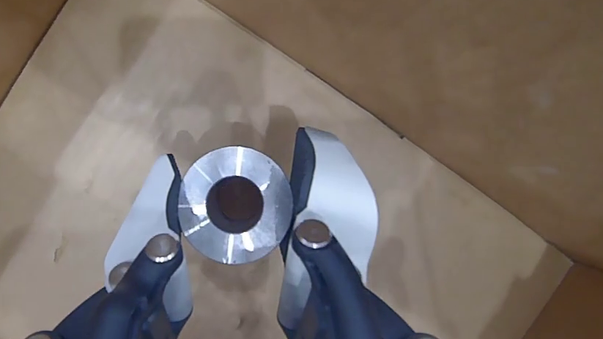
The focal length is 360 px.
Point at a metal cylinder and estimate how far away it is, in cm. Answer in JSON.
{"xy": [237, 205], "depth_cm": 10.8}
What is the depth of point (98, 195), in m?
0.17
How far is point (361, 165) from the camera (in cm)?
17.5
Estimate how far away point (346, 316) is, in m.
0.07
